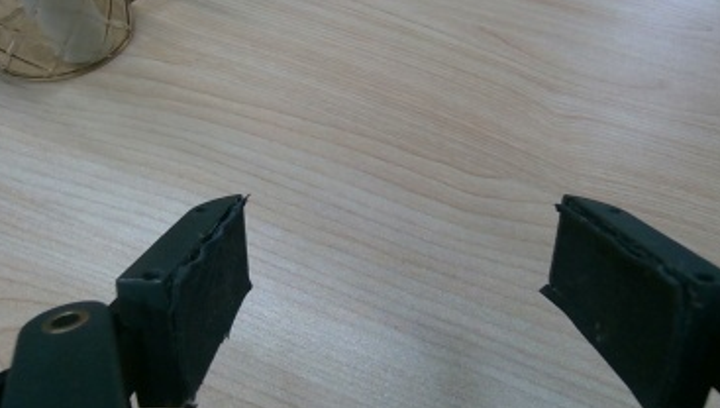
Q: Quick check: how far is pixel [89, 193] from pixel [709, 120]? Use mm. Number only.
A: 277
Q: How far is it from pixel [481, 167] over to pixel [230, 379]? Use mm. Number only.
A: 125
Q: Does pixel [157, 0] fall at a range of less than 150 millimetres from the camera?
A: nope
